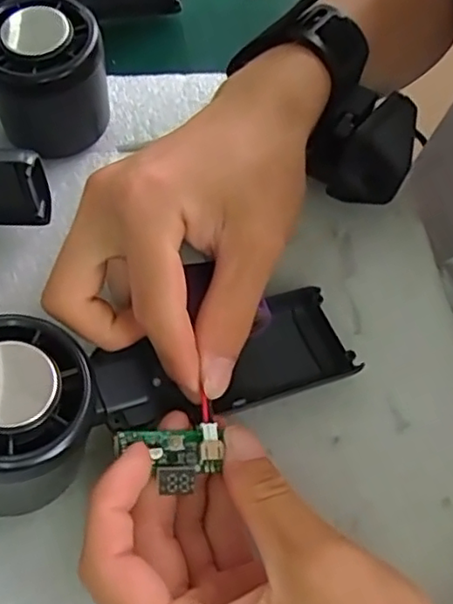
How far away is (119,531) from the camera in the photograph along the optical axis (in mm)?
183

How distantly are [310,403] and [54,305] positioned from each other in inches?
4.52

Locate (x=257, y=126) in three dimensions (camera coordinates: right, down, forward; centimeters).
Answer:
(1.1, -6.5, 23.5)

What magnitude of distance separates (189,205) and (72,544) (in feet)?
0.424

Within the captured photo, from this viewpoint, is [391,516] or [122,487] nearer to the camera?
[122,487]

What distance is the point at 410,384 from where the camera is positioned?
27.5 centimetres

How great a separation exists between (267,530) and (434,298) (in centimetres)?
15.4

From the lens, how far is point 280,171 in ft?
0.764

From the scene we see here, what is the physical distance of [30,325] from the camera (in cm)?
20.8

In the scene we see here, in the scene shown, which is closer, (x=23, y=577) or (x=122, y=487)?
(x=122, y=487)

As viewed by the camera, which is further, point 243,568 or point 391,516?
point 391,516

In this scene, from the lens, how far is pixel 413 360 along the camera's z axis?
0.923ft

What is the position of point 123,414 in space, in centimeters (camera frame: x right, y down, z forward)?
(-3.8, 4.0, 22.4)

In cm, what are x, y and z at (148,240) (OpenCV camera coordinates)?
(-2.7, -2.1, 20.8)

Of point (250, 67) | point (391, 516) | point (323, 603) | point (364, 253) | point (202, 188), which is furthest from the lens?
point (364, 253)

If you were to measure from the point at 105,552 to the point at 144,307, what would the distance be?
7.8cm

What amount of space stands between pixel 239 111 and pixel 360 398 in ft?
0.418

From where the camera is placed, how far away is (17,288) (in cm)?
26.9

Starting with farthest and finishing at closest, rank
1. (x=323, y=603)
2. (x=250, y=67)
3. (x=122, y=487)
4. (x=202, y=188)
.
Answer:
(x=250, y=67) → (x=202, y=188) → (x=122, y=487) → (x=323, y=603)

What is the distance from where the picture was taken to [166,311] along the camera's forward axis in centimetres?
21.2

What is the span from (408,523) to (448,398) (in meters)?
0.057

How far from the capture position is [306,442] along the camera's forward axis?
0.258 metres

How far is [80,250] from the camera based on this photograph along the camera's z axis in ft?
0.715
